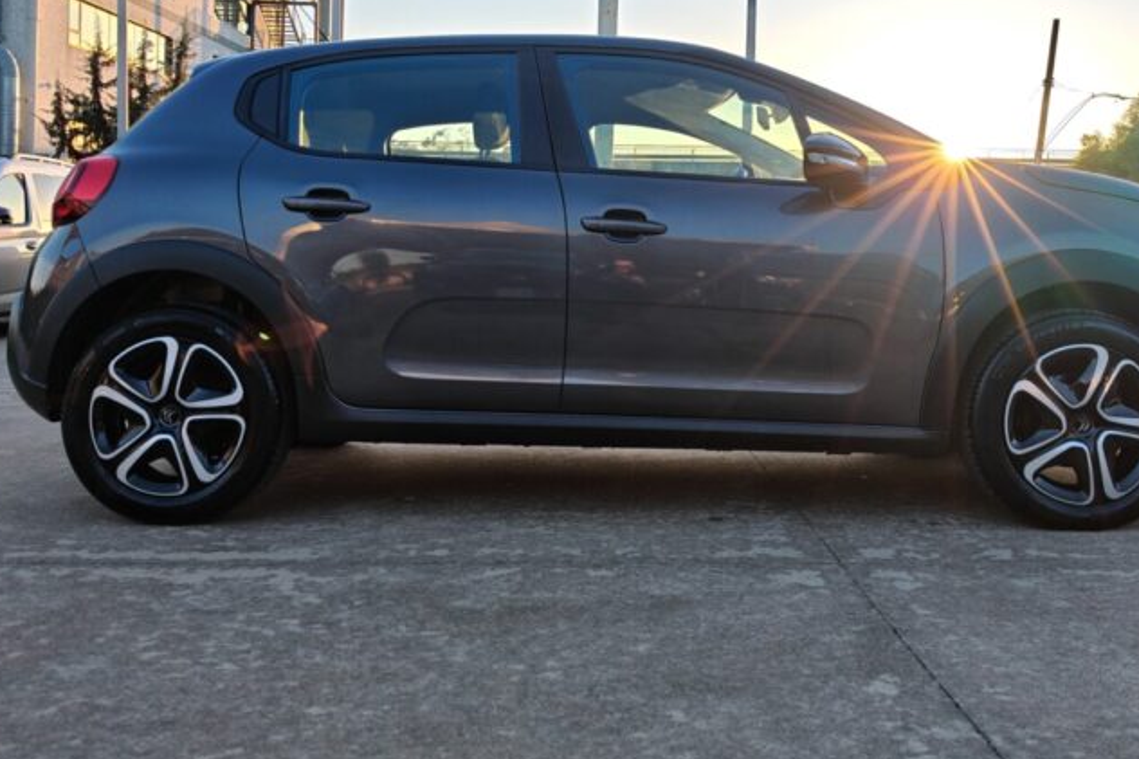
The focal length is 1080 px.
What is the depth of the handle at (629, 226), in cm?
293.5
